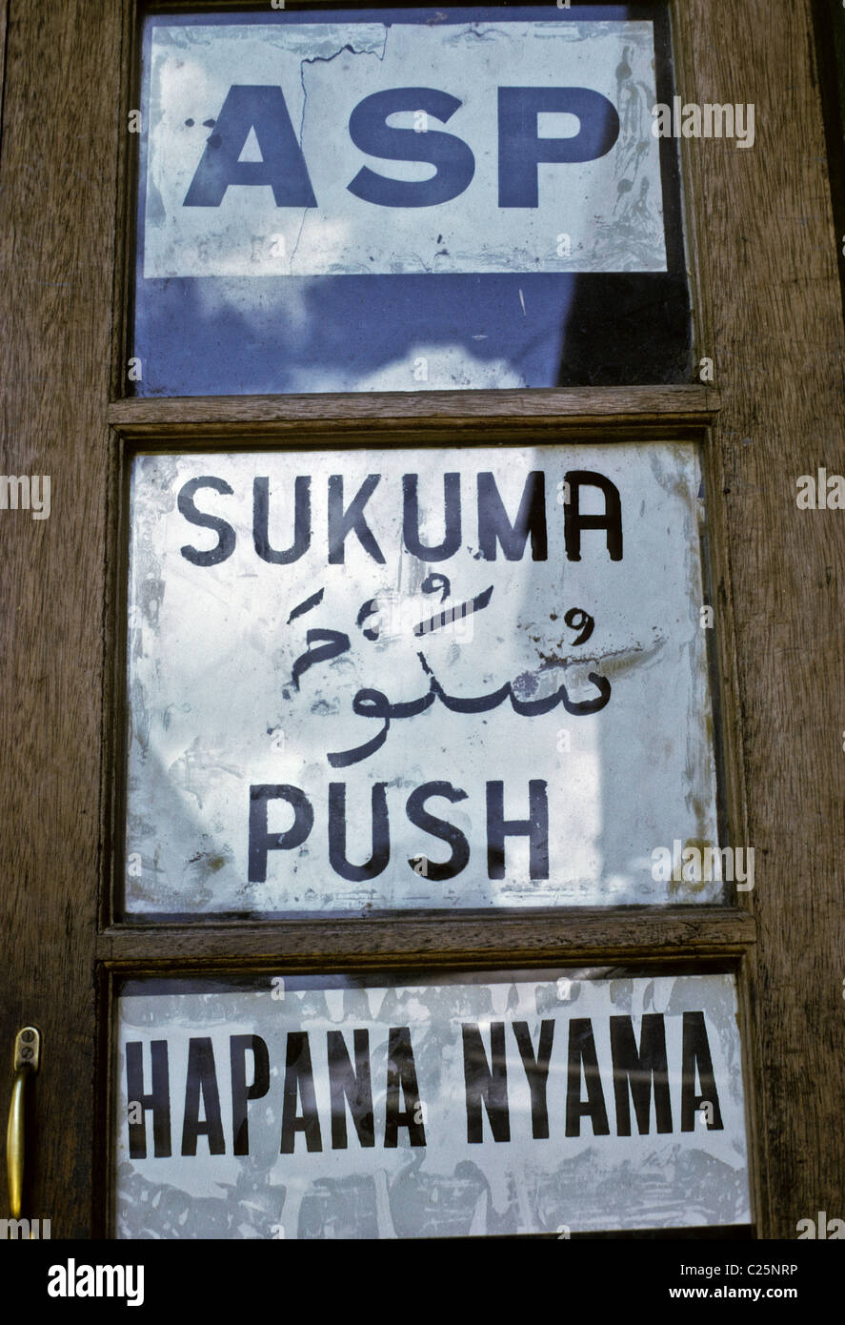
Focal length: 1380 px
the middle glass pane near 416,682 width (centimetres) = 42
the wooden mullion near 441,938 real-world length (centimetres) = 46
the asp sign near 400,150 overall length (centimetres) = 40
